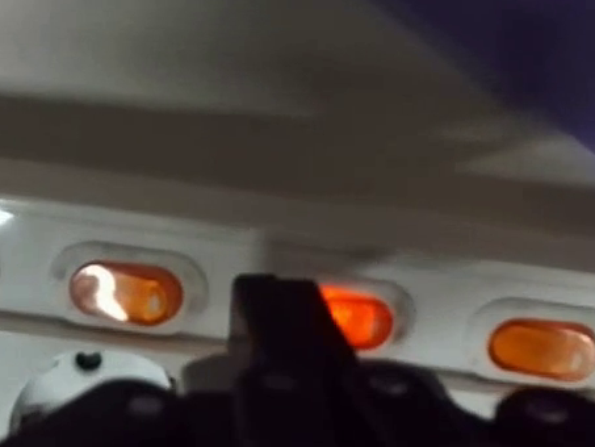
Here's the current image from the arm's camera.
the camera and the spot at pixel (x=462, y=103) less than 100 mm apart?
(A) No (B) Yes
(A) No
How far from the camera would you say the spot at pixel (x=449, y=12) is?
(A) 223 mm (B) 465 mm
(A) 223 mm
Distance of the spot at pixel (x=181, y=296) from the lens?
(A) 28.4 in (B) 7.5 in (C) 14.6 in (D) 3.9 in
(B) 7.5 in
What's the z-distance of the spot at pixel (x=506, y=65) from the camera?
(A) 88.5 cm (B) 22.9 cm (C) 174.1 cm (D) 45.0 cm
(B) 22.9 cm
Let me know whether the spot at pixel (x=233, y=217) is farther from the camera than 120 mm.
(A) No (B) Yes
(B) Yes
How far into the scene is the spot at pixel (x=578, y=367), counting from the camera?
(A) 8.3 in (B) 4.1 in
(A) 8.3 in
